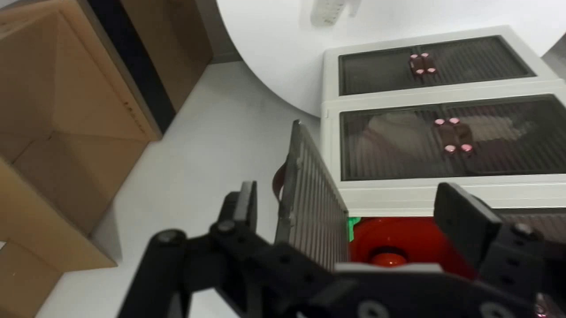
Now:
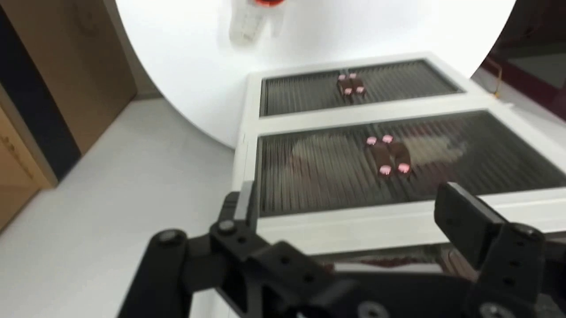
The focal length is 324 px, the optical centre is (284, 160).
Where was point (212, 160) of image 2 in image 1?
[286, 122]
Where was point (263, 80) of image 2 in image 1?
[340, 58]
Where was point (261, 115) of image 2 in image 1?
[340, 93]
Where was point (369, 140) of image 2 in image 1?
[437, 121]
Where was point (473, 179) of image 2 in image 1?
[526, 159]
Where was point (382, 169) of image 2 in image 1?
[447, 148]
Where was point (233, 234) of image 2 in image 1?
on the gripper
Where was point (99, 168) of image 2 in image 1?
[191, 126]
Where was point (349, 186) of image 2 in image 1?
[418, 159]
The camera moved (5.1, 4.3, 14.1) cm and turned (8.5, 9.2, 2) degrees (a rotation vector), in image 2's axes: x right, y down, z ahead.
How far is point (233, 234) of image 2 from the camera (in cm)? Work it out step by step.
Match in image 1: it moves with the camera, so can't triangulate
Depth ≈ 11.2 cm
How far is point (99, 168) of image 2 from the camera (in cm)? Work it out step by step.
Match in image 1: (191, 126)
Lens distortion: small
With the camera's turn undone = (191, 126) rotated by (-8.5, -9.2, -2) degrees = (132, 178)
Disparity in x = 132 − 99 = 33 px
Pixels from centre = 132 − 284 = -152 px
Depth = (focal length × move right − pixels from centre × move ahead) ÷ disparity = (324 × 5.1 − (-152) × 14.1) ÷ 33 = (1652.4 − (-2143.2)) ÷ 33 = 3795.6 ÷ 33 = 115.0 cm
